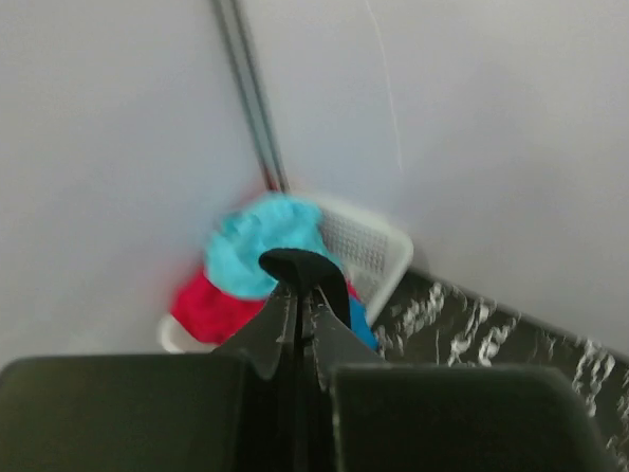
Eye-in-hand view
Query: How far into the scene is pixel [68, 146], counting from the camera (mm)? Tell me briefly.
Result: Measured from the camera, pixel [68, 146] is 413 mm away.
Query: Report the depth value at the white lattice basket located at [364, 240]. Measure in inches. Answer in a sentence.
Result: The distance from the camera to the white lattice basket located at [364, 240] is 27.3 in.
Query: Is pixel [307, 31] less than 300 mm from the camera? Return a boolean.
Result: False
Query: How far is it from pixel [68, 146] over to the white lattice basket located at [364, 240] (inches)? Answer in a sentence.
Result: Going straight from pixel [68, 146] to the white lattice basket located at [364, 240] covers 17.6 in.
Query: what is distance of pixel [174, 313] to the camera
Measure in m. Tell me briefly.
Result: Pixel [174, 313] lies at roughly 0.624 m from the camera.
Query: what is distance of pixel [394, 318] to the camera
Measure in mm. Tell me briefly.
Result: The z-distance from the camera to pixel [394, 318] is 696 mm.
